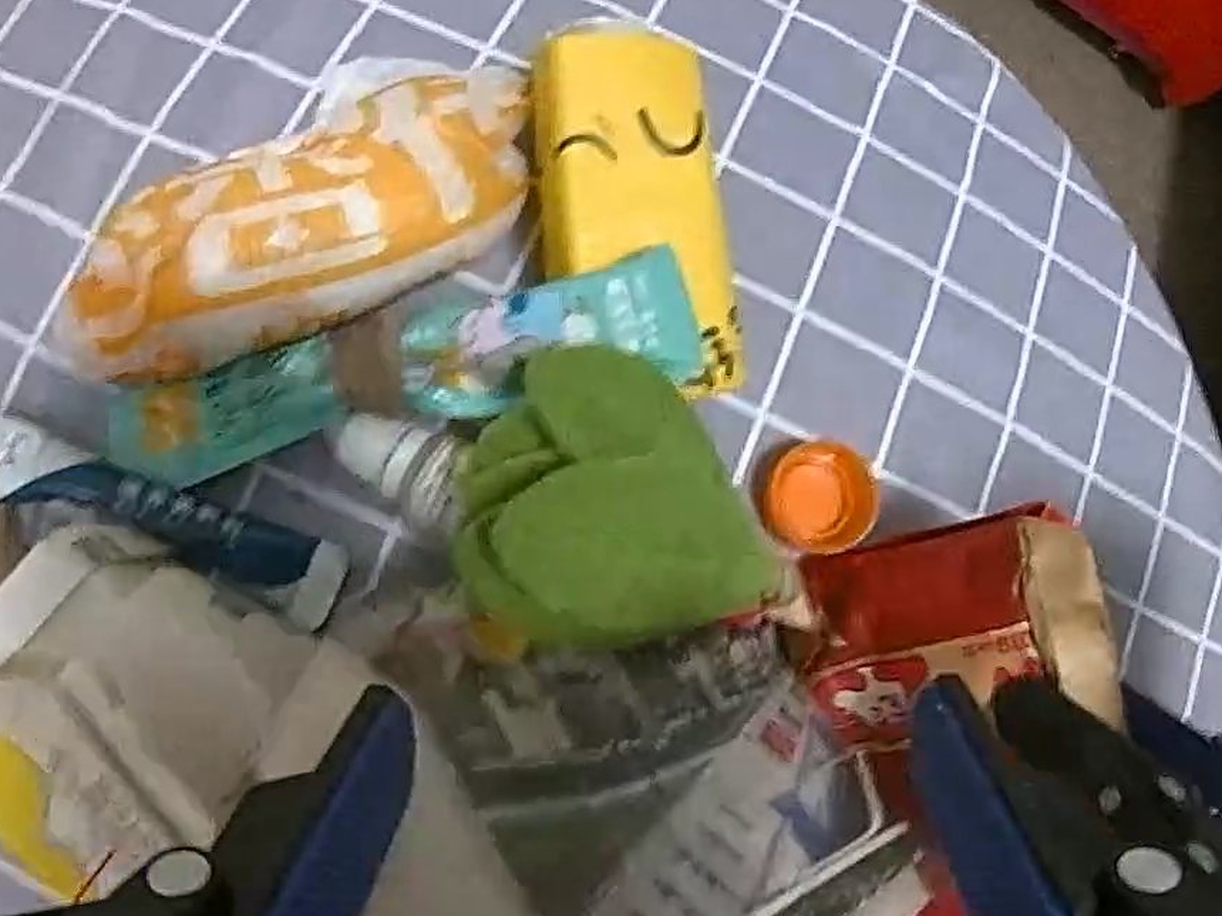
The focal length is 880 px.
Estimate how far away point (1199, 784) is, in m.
0.18
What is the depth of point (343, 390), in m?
0.19
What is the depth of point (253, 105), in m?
0.21
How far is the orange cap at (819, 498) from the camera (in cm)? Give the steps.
Real span: about 3.1 cm
Edge pixels: (819, 440), (819, 552)
Span in the image = 552 - 440 = 112 px
Depth = focal length * real span / span in the image = 880 * 3.1 / 112 = 24.4 cm
